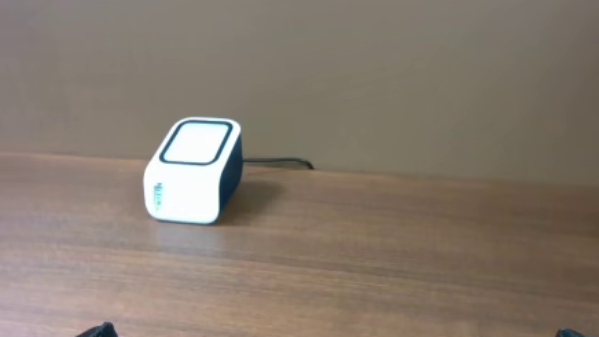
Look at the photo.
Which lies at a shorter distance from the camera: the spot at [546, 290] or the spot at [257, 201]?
spot at [546, 290]
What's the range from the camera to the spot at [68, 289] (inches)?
16.3
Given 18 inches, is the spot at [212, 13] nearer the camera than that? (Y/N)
N
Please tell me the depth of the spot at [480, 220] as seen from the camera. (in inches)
19.5
